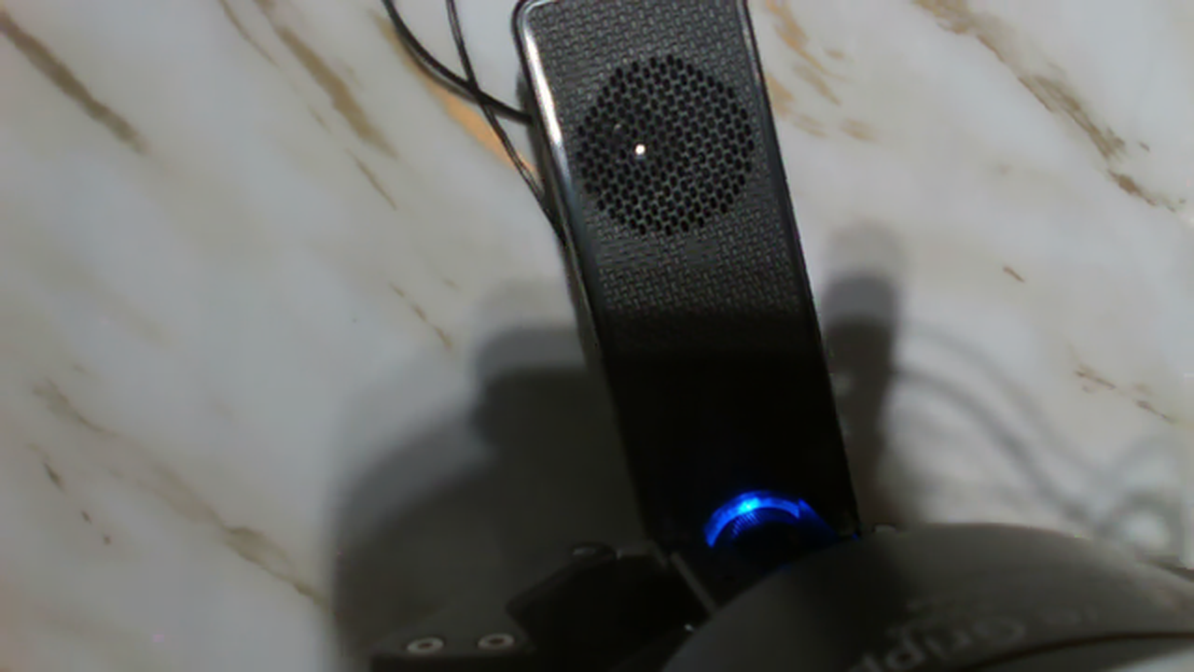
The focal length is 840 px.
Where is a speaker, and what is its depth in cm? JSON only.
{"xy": [648, 105], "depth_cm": 21.5}
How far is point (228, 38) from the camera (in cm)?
26.3
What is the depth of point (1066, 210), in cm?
28.0
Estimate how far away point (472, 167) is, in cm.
27.1
